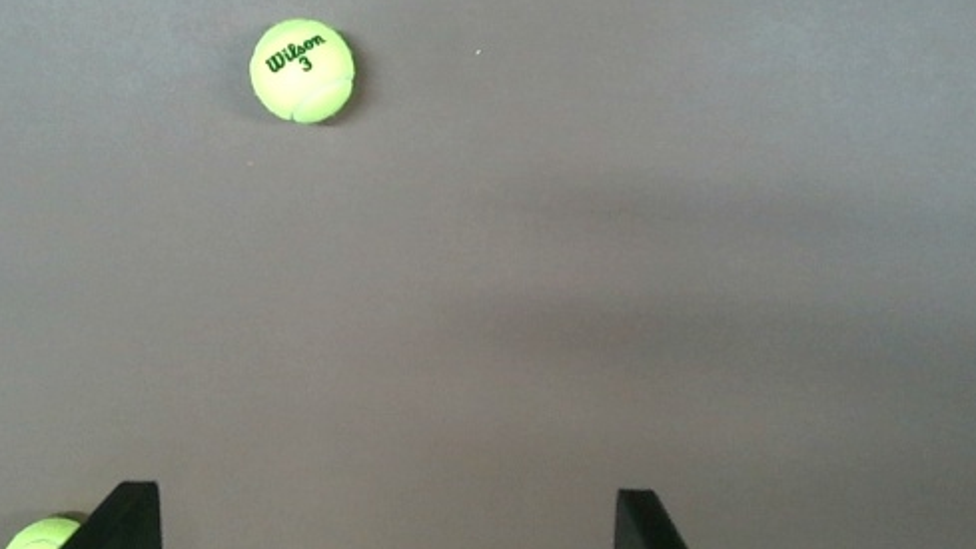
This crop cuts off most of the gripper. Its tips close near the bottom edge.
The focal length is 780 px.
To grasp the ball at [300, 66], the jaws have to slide left.
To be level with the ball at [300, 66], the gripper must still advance 34.5 centimetres.
